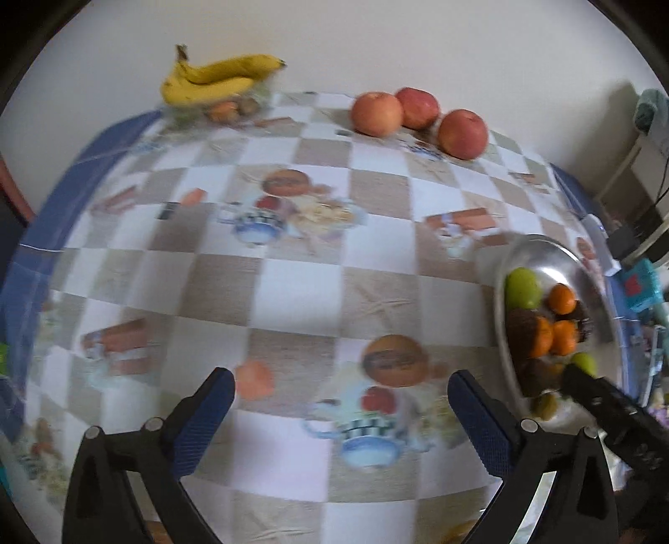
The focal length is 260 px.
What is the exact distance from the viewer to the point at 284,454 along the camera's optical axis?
0.15 m

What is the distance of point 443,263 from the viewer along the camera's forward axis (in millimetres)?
223

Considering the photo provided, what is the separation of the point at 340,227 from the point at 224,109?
274 millimetres

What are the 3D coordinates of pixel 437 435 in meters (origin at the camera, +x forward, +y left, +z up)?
(0.159, -0.073, -0.104)

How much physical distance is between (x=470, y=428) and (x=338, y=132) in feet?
1.16

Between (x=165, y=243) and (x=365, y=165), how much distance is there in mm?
229

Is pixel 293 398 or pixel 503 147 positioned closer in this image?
pixel 293 398

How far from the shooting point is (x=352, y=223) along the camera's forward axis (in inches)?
9.11

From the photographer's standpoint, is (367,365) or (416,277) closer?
(367,365)

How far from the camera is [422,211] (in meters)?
0.24

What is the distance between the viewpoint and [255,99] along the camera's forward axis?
0.28 meters

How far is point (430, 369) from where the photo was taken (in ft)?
0.59

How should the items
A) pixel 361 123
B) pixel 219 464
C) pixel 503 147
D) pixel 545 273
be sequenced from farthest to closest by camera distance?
1. pixel 503 147
2. pixel 361 123
3. pixel 545 273
4. pixel 219 464

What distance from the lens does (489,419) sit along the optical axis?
0.228 ft

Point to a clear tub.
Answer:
[225, 109]

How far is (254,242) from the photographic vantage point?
8.47 inches

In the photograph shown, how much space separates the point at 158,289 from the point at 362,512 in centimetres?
24.2

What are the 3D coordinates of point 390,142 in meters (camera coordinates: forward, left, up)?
(0.299, -0.070, 0.204)

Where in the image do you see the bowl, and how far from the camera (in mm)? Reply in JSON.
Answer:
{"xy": [539, 251], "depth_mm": 221}
